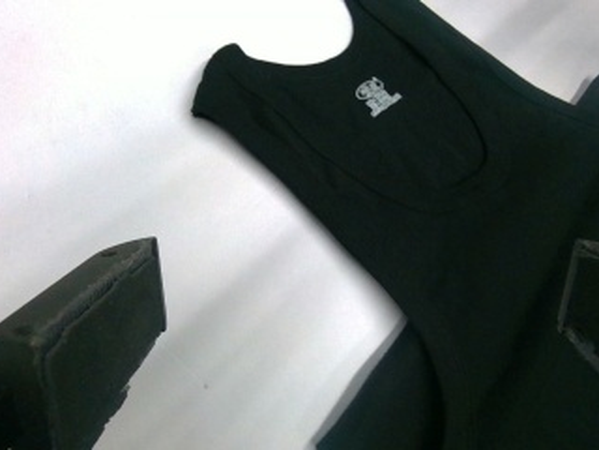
1. How far is the small white label @ [375, 94] from me, looking through this camera? In centimeters, please. No need to be exact.
27 centimetres.
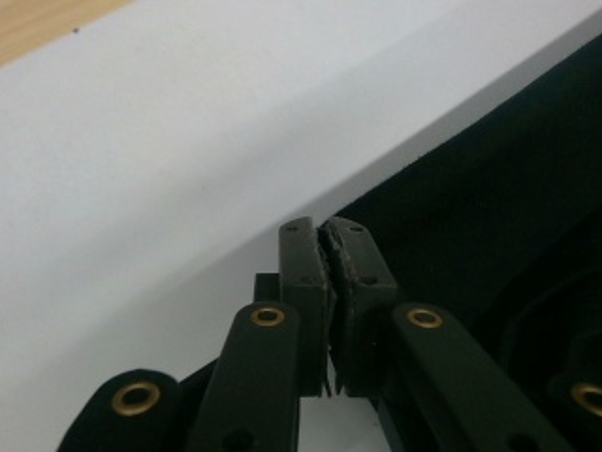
2. How far is the dark cloth @ [527, 209] from me, looking through this camera? In centimeters, please. No need to be exact.
17 centimetres.
